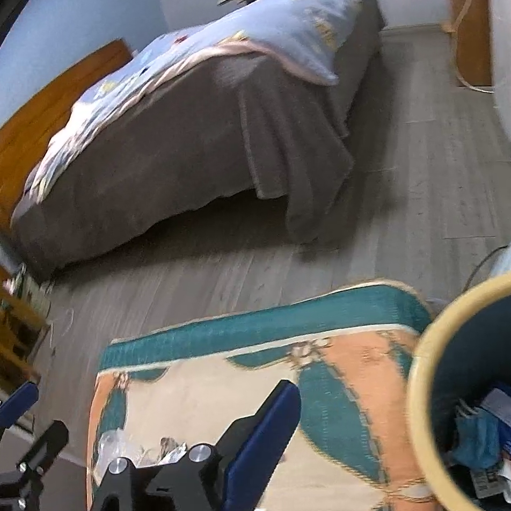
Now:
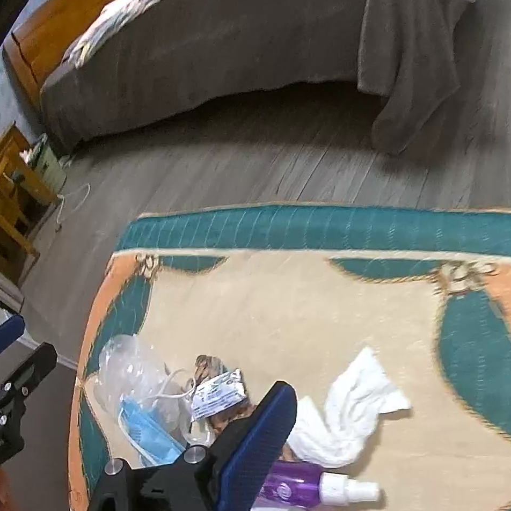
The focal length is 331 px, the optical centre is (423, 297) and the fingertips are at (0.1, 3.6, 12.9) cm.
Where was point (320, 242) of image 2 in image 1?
[220, 347]
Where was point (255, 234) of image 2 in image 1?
[182, 348]
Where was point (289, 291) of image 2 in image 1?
[207, 385]
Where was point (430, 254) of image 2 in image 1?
[286, 341]
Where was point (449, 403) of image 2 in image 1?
[306, 448]
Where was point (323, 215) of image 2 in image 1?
[220, 325]
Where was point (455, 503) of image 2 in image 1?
out of view
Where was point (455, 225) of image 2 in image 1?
[302, 313]
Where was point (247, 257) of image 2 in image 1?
[180, 365]
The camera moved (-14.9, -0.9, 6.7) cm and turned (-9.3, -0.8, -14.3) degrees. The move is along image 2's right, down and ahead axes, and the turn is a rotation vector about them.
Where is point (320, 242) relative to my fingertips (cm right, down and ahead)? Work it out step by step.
Same point in image 1: (220, 347)
Lens distortion: too large to triangulate
Depth by eye ≈ 27.2 cm
Right of the camera ≈ -8.8 cm
Down from the camera ≈ -4.7 cm
Offset = (right, down, depth) − fingertips = (-8.8, -4.7, 27.2) − (0.1, 3.6, 12.9) = (-8.9, -8.3, 14.3) cm
If I closed now, would that point be between the fingertips? no
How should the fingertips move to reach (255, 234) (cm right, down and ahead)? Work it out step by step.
Same point in image 1: (182, 348)
Lens distortion: too large to triangulate
Depth by eye ≈ 27.5 cm
Right of the camera ≈ -15.6 cm
Down from the camera ≈ -5.8 cm
Offset = (right, down, depth) − fingertips = (-15.6, -5.8, 27.5) − (0.1, 3.6, 12.9) = (-15.7, -9.4, 14.6) cm
If I closed now, would that point be between the fingertips? no
